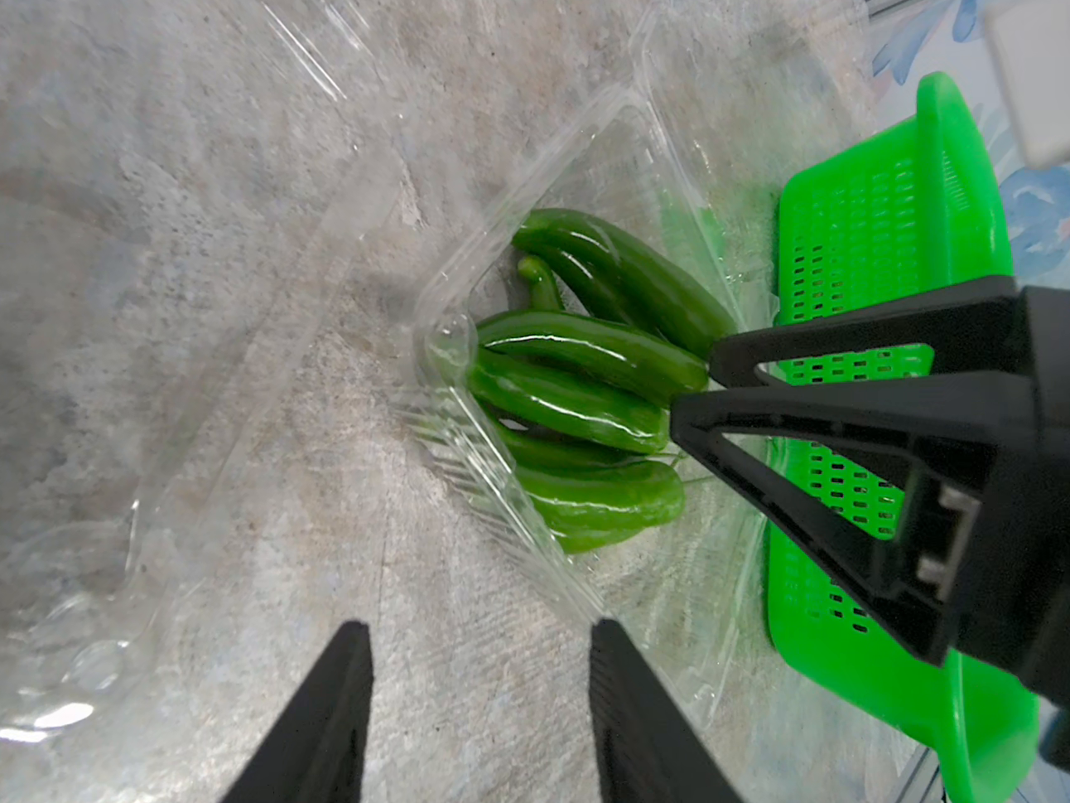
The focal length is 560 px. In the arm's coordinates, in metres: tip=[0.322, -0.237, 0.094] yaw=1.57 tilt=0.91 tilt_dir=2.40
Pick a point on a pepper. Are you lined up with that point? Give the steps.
Pepper: pixel (619, 355)
Going straight down, the gripper lands at: (295, 553)
Gap right in the image ≈ 0.090 m
Gap up in the image ≈ 0.054 m
Image right, in the arm's axes = (cos(yaw), sin(yaw)) = (cos(1.57), sin(1.57)) = (0.001, 1.000)
Image up, in the arm's axes = (-sin(yaw), cos(yaw)) = (-1.000, 0.001)
Move = gap right * image right + gap up * image up = 0.090 * (0.001, 1.000) + 0.054 * (-1.000, 0.001) = (-0.054, 0.090) m
Target = tip + move = (0.322, -0.237) + (-0.054, 0.090) = (0.268, -0.147) m
Distance to move = sqrt((-0.054)^2 + 0.090^2) = 0.105 m
Lined up (within 0.02 m)? 0.105 >= 0.02, so no
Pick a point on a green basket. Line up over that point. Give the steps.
Green basket: pixel (889, 224)
Going straight down, the gripper lands at: (295, 553)
Gap right in the image ≈ 0.306 m
Gap up in the image ≈ 0.136 m
Image right, in the arm's axes = (cos(yaw), sin(yaw)) = (cos(1.57), sin(1.57)) = (0.001, 1.000)
Image up, in the arm's axes = (-sin(yaw), cos(yaw)) = (-1.000, 0.001)
Move = gap right * image right + gap up * image up = 0.306 * (0.001, 1.000) + 0.136 * (-1.000, 0.001) = (-0.136, 0.306) m
Target = tip + move = (0.322, -0.237) + (-0.136, 0.306) = (0.186, 0.069) m
Distance to move = sqrt((-0.136)^2 + 0.306^2) = 0.335 m
Lined up already (within 0.02 m)? 0.335 >= 0.02, so no
